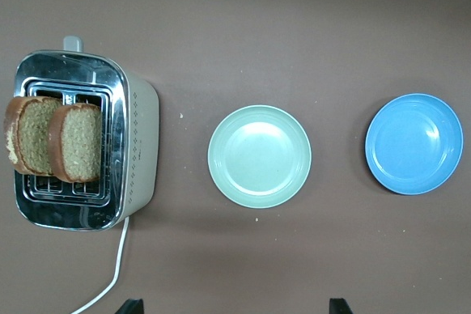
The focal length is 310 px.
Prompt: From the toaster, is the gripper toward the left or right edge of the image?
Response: right

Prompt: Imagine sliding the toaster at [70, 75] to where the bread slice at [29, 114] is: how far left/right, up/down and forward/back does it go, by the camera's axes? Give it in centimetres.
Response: 3.8 cm to the left, 5.8 cm down and 2.5 cm back

